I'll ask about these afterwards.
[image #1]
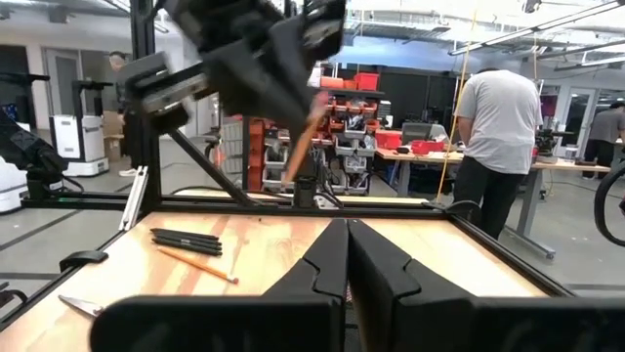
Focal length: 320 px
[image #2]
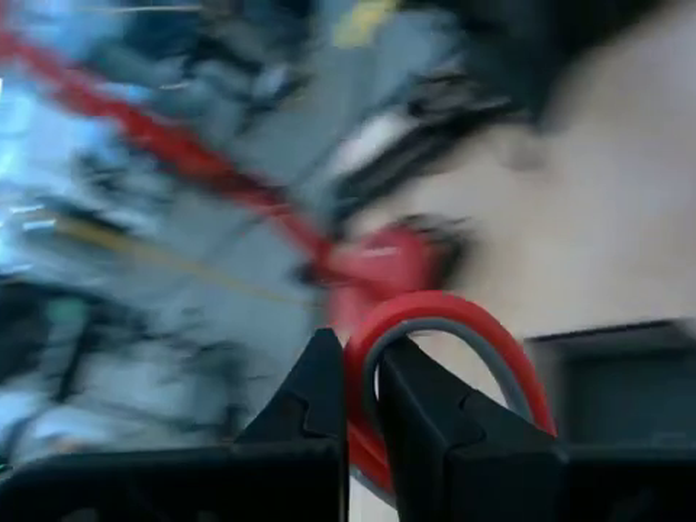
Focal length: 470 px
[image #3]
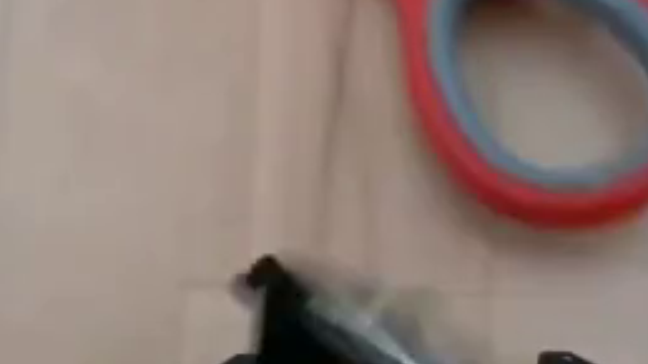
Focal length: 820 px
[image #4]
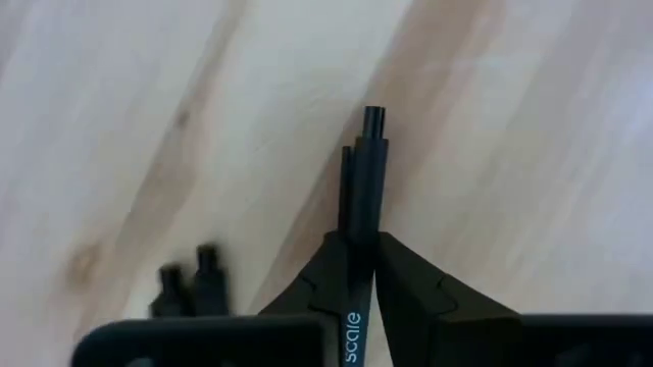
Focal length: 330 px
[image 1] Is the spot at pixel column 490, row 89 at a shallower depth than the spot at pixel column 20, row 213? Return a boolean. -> True
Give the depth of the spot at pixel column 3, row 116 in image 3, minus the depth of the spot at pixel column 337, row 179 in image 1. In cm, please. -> -216 centimetres
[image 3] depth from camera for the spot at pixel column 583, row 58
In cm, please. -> Approximately 13 centimetres
